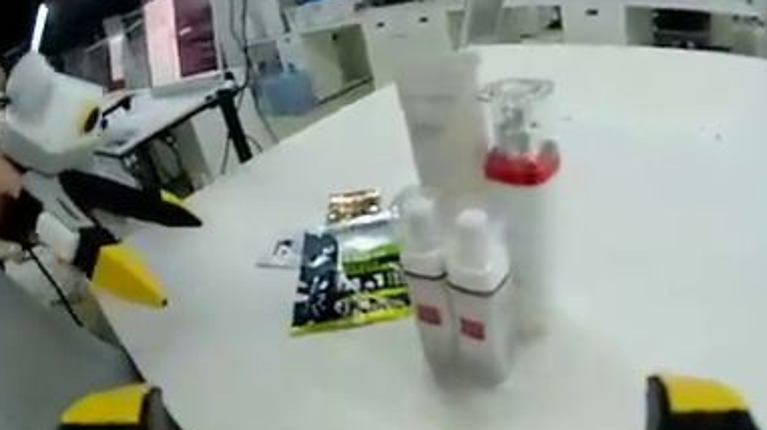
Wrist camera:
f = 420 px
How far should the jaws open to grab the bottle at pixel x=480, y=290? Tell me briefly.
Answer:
Close to 32 millimeters.
